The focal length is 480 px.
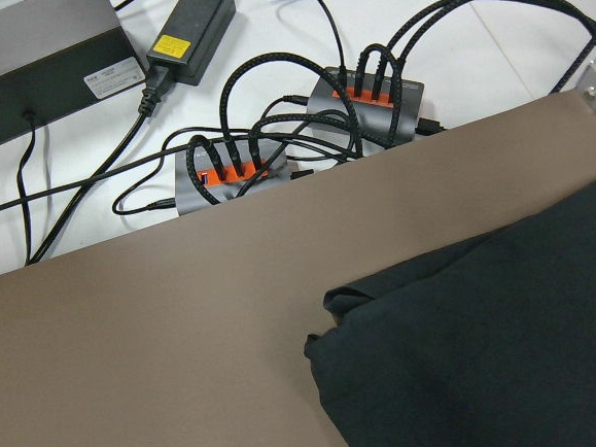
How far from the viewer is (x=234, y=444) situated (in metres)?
0.271

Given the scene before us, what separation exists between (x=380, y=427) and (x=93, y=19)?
0.415 meters

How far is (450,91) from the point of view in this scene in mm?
451

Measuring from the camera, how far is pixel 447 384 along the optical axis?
0.262 m

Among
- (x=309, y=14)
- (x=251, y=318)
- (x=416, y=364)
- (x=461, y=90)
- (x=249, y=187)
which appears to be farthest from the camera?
(x=309, y=14)

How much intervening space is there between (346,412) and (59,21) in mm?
417

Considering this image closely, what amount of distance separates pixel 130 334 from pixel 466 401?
0.206 meters

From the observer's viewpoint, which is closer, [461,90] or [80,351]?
[80,351]

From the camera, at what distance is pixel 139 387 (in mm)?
289

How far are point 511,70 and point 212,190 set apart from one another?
0.304m

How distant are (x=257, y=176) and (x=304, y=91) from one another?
12.2cm

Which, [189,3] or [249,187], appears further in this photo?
[189,3]

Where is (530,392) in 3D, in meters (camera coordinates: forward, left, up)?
(0.257, -0.127, -0.093)

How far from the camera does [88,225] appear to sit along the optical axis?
1.396 ft

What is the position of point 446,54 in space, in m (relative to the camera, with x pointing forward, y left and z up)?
(0.470, -0.146, 0.167)

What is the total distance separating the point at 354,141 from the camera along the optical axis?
366 millimetres

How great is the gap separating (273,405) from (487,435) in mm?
120

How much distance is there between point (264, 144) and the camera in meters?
0.410

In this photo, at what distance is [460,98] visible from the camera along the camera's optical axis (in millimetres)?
446

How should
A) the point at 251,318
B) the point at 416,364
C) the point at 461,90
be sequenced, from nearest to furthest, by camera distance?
the point at 416,364 < the point at 251,318 < the point at 461,90

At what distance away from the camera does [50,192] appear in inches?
15.65

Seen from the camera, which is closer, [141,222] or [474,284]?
[474,284]

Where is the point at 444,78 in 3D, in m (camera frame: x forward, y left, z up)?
(0.458, -0.140, 0.138)
